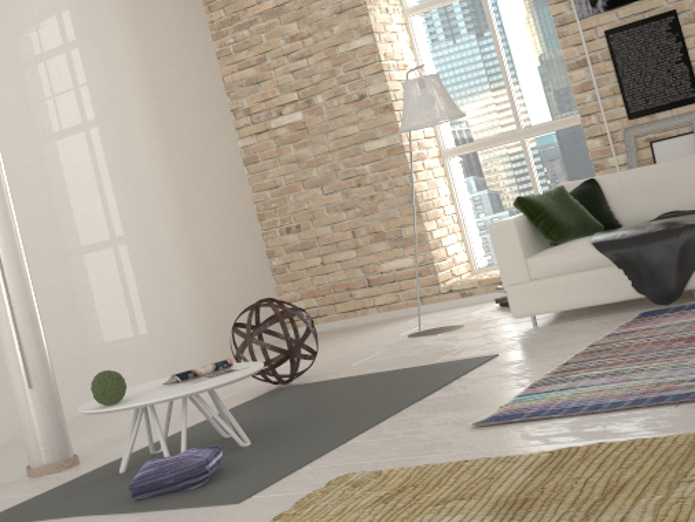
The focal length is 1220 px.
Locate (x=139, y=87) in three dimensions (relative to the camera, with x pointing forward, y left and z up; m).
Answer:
(9.92, 1.70, 1.43)

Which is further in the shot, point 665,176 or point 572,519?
point 665,176

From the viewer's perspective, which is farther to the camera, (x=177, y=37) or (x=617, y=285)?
(x=177, y=37)

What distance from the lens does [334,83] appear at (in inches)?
412

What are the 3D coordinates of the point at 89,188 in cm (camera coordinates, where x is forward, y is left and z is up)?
(914, 194, 54)

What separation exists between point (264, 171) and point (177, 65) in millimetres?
1246

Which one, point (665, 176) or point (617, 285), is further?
point (665, 176)

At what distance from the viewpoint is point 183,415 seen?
5621mm

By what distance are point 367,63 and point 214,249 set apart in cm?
201

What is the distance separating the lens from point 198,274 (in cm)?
1013

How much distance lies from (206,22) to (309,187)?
70.5 inches

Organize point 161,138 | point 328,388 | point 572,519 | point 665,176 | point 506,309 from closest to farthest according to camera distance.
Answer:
point 572,519 < point 328,388 < point 665,176 < point 506,309 < point 161,138

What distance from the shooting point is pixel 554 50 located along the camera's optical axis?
405 inches

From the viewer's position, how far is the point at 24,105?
867 cm

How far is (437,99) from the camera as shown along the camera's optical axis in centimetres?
812

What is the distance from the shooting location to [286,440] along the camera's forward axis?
565cm

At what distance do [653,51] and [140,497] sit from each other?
5765 millimetres

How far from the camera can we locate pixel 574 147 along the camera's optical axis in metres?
10.4

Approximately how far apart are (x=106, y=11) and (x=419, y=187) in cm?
296

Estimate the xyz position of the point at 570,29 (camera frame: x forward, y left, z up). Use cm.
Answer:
(950, -164, 174)

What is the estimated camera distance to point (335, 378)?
749 centimetres

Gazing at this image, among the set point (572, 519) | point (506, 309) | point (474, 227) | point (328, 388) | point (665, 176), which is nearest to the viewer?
point (572, 519)

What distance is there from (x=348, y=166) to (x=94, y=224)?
2.44 m
